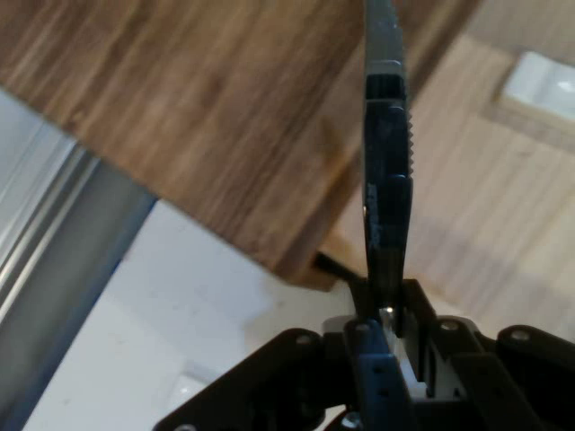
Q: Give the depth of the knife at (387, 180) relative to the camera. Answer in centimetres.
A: 15.3 centimetres.
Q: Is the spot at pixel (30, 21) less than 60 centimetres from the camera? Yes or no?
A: Yes.
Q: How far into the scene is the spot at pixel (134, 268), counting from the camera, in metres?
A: 0.528 metres.
